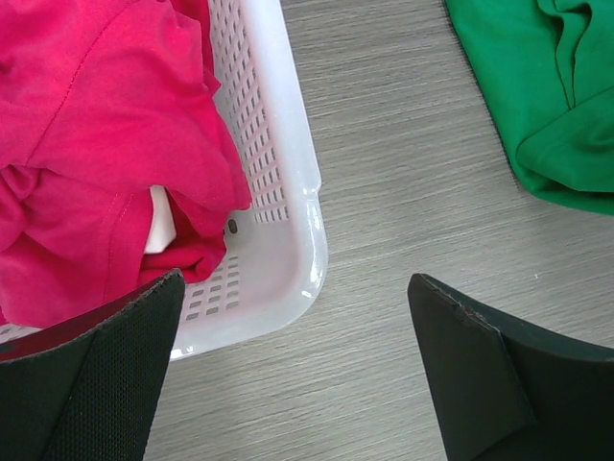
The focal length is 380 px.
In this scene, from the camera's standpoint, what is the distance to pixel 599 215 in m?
0.32

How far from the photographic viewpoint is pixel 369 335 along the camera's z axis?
0.30 meters

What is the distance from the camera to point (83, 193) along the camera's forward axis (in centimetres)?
18.3

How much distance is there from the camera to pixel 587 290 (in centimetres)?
31.7

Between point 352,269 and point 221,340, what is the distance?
0.14 metres

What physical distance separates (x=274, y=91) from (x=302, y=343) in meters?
0.19

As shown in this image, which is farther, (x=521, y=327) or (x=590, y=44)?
(x=590, y=44)

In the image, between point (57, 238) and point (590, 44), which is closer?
point (57, 238)

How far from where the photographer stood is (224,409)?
0.28 meters

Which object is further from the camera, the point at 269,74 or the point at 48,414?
the point at 269,74

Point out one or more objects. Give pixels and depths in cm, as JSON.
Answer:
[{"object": "white slatted basket", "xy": [289, 221], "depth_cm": 18.7}]

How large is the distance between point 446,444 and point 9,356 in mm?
114

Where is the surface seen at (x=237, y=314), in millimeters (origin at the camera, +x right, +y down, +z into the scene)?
(-34, 39, 181)

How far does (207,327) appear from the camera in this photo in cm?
17.7

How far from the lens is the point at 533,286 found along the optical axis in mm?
311

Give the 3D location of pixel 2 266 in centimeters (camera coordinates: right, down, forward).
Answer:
(-15.9, 1.8, 19.4)

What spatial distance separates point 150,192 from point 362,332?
18.6 centimetres

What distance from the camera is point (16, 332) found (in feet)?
0.67
